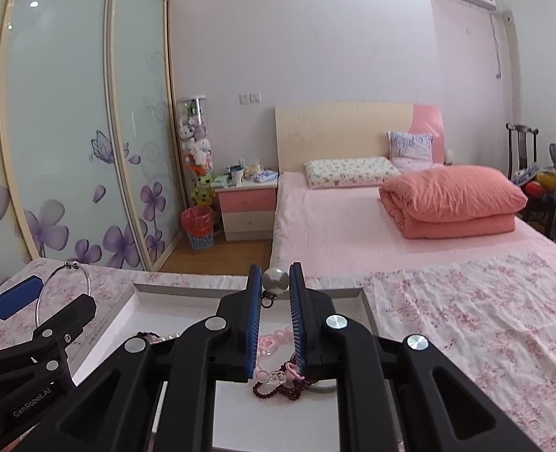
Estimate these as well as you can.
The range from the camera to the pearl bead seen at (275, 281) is 13 centimeters.
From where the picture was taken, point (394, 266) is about 91 centimeters away.
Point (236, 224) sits 204 centimeters from the camera.
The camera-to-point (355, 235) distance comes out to 114 centimeters.
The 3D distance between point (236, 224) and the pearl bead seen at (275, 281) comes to 194 centimeters.
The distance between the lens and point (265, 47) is 180 centimeters.
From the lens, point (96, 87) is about 106 centimeters away.
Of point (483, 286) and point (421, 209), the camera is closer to point (483, 286).
